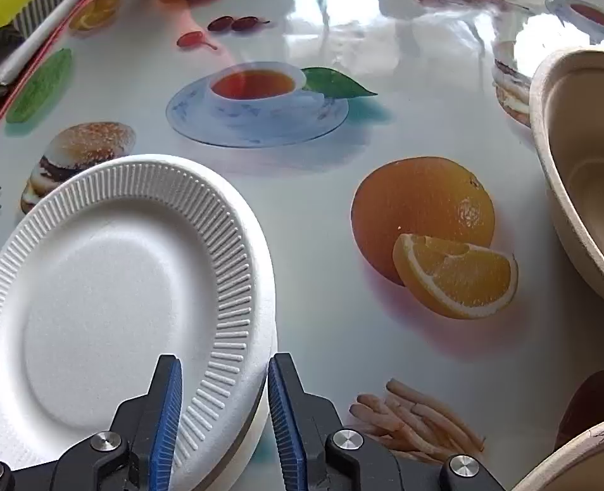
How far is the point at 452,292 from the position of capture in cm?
14.9

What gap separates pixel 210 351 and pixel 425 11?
0.793 ft

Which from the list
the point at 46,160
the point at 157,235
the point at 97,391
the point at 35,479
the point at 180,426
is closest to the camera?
the point at 35,479

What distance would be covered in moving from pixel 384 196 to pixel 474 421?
0.101 metres

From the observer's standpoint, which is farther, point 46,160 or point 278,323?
point 46,160

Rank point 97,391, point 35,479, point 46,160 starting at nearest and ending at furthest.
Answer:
point 35,479, point 97,391, point 46,160

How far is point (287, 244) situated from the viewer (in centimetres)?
16.9

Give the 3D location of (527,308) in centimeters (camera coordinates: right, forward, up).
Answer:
(9.5, 14.0, -2.4)

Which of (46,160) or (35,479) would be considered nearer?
(35,479)

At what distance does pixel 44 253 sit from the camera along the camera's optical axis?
0.173 metres

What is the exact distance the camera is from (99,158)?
0.216 m

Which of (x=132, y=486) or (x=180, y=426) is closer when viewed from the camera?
(x=132, y=486)

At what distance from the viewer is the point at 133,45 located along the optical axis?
0.856 ft

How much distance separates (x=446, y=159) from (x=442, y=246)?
44mm

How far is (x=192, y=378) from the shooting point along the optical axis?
0.417 ft

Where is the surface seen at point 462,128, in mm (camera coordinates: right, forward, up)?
(82, 178, 58)

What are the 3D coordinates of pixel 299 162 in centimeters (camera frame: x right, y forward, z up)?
(-0.1, 18.5, 4.0)

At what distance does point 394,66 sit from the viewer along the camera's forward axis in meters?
0.200

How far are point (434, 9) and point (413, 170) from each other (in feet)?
0.449

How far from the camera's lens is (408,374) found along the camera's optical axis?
5.51 inches

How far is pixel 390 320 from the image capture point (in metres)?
0.149

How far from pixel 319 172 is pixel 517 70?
0.460ft

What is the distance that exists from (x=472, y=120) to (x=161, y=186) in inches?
6.16
